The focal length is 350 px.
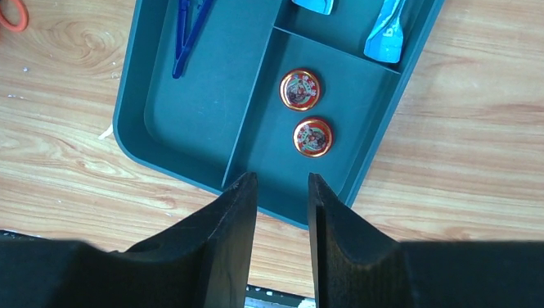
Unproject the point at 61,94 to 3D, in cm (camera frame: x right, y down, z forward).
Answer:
(-15.0, -4.3, 25.9)

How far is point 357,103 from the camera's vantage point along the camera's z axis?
0.215 metres

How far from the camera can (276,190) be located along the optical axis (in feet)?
0.798

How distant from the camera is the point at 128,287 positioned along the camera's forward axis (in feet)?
0.151

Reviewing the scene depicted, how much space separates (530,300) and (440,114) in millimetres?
200

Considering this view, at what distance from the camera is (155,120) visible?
248mm

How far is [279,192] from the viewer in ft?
0.798

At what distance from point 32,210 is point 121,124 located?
13.9 centimetres

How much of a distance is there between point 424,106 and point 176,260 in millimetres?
191

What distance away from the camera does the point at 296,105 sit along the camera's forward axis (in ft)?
0.705

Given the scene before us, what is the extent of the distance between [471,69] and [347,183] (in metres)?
0.101

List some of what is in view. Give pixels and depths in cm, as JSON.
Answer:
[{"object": "teal tray", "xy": [205, 114], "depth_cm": 23.9}]

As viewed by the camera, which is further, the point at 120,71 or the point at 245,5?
the point at 120,71

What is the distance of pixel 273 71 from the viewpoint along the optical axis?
219 millimetres

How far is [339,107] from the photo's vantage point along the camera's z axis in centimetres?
21.8

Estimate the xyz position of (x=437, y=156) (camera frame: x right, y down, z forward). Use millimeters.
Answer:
(105, 1, 216)

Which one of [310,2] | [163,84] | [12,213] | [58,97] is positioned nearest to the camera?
[310,2]
